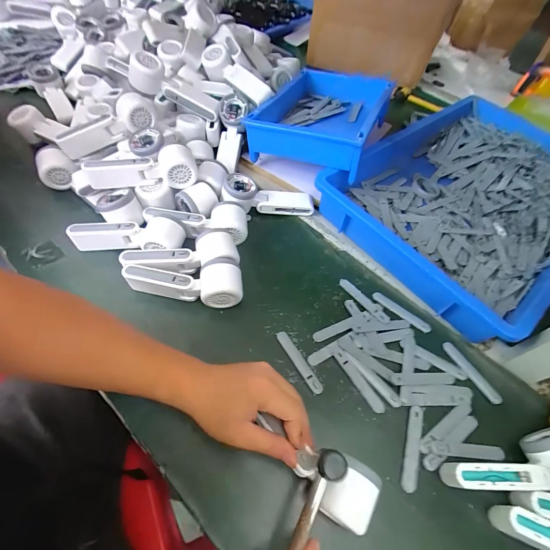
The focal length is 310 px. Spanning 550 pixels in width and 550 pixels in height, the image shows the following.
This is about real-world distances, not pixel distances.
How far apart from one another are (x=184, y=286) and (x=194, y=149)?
0.31m

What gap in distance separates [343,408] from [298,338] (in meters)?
0.11

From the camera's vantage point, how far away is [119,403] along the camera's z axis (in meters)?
0.38

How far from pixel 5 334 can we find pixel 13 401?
0.22m

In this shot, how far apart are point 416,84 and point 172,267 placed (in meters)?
0.90

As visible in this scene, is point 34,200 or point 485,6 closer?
point 34,200

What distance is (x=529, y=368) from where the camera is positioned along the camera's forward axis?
0.41 meters

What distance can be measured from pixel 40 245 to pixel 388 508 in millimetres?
606

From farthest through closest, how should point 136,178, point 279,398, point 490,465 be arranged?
point 136,178
point 490,465
point 279,398

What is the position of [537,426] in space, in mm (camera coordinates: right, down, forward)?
(337, 195, 395)

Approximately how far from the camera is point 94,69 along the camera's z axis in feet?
2.21

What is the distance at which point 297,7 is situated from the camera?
3.472 ft

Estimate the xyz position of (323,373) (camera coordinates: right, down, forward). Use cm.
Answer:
(6.6, 13.4, 41.9)

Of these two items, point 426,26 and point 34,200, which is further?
point 426,26

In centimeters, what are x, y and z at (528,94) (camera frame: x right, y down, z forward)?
(80.3, -57.2, 97.0)

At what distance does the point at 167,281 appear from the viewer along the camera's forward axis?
16.92 inches

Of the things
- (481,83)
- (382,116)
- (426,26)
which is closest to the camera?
(382,116)

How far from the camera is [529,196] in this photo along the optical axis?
584mm

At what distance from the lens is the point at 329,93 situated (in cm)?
69.6

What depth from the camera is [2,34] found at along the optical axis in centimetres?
79.5

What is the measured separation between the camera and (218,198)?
1.798 feet

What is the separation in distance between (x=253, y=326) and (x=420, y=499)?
0.931 feet

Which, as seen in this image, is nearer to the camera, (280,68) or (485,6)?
(280,68)
